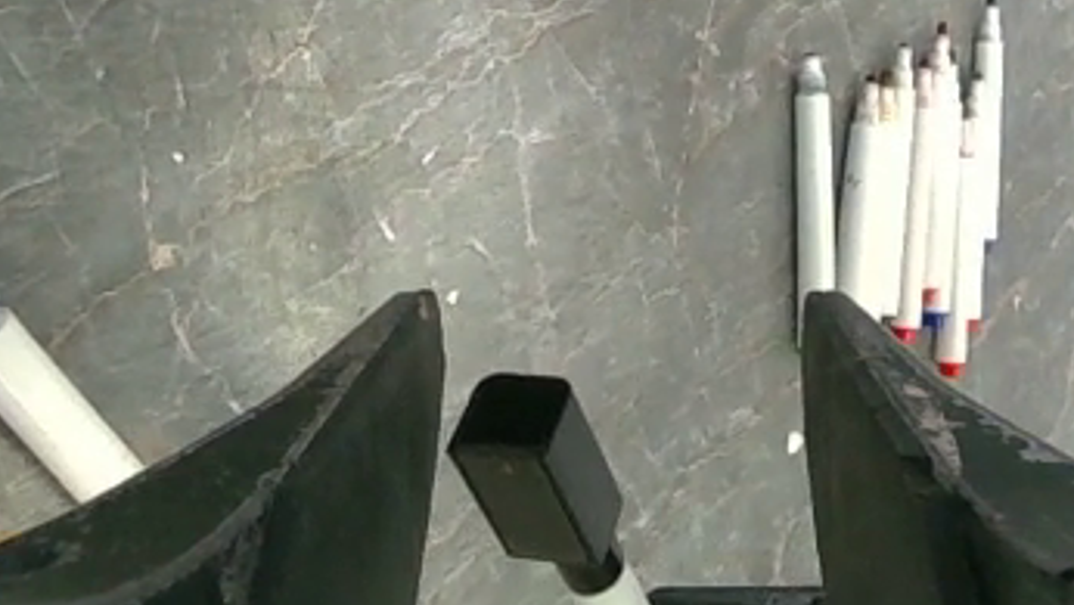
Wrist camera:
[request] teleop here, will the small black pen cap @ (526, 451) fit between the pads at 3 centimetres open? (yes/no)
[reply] Yes
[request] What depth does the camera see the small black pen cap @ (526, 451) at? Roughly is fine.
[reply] The distance from the camera to the small black pen cap @ (526, 451) is 14 centimetres.
